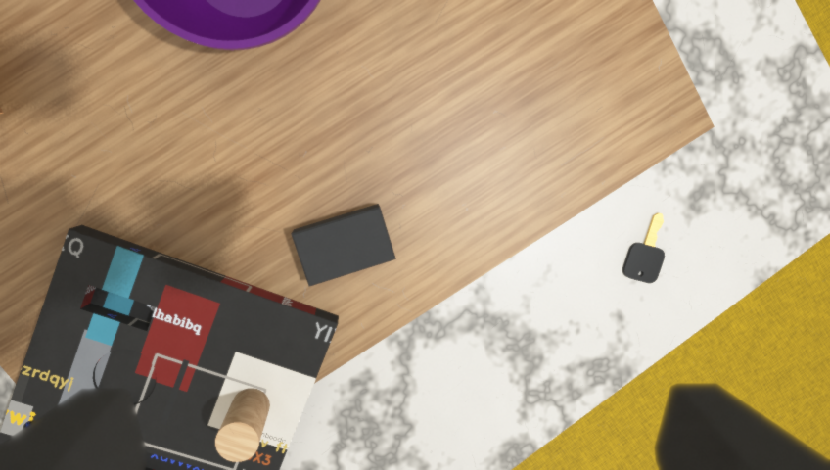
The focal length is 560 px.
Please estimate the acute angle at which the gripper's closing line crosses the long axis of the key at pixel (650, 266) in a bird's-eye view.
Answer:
about 74 degrees
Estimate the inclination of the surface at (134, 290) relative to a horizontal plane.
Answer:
about 0 degrees
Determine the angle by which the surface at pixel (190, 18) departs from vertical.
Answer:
about 28 degrees
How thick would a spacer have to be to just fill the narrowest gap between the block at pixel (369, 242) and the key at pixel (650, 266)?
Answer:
about 17.4cm
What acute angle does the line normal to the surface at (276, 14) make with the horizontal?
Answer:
about 38 degrees
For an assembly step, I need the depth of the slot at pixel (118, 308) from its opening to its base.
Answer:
about 1.5cm
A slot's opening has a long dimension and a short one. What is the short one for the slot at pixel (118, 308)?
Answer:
about 1.7cm
